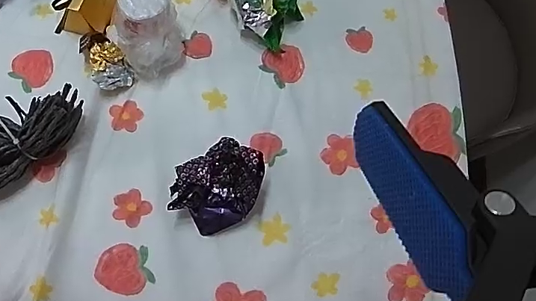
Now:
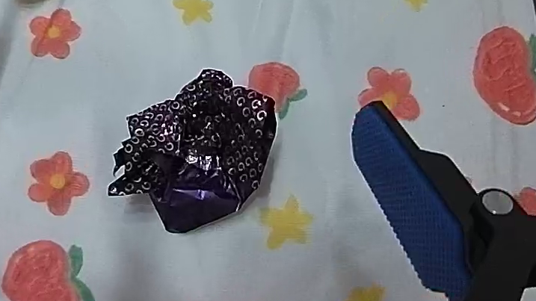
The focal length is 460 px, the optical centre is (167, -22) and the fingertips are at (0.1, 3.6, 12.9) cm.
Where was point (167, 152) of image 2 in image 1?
[202, 184]
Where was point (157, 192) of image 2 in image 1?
[195, 209]
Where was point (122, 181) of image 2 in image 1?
[176, 201]
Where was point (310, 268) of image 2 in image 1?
[291, 259]
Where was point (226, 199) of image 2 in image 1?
[236, 213]
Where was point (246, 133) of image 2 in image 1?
[247, 173]
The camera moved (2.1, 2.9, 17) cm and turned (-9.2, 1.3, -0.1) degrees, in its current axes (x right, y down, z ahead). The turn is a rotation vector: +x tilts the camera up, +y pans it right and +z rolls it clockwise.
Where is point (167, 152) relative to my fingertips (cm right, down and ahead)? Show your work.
Match in image 1: (202, 184)
Lens distortion: too large to triangulate
Depth ≈ 21.6 cm
Right of the camera ≈ 0.0 cm
Down from the camera ≈ 8.6 cm
From the fingertips = (right, down, depth) − fingertips = (0.0, 8.6, 21.6) − (0.1, 3.6, 12.9) = (-0.1, 5.0, 8.7) cm
Between the fingers? no
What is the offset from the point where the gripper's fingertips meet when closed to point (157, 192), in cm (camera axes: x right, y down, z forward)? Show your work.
Match in image 1: (195, 209)
Lens distortion: too large to triangulate
Depth ≈ 21.9 cm
Right of the camera ≈ -0.5 cm
Down from the camera ≈ 11.0 cm
From the fingertips = (right, down, depth) − fingertips = (-0.5, 11.0, 21.9) − (0.1, 3.6, 12.9) = (-0.6, 7.4, 9.0) cm
Between the fingers? no
